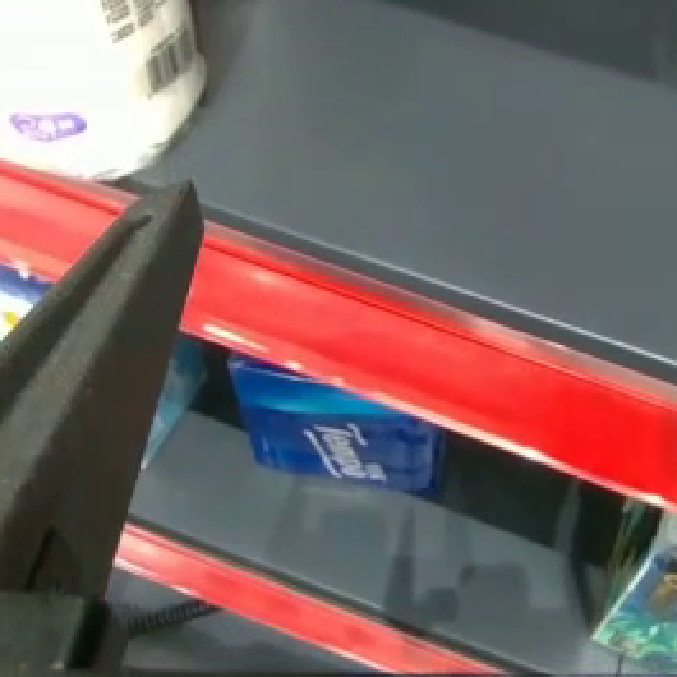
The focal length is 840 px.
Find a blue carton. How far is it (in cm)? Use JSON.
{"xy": [328, 433], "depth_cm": 60.9}
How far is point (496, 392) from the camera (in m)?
0.276
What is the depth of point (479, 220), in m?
0.302
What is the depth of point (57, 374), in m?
0.087
